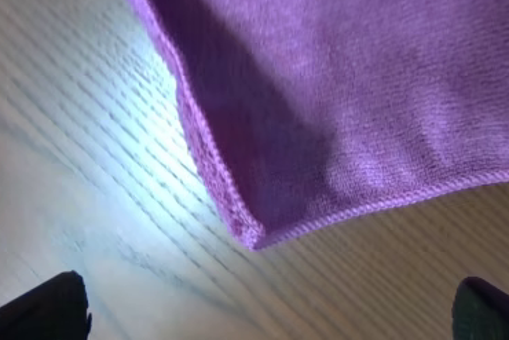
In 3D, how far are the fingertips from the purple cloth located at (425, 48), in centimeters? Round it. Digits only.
11
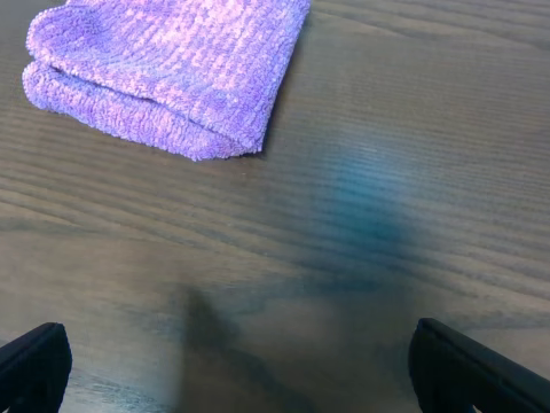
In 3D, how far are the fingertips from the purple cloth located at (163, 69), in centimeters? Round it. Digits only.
17
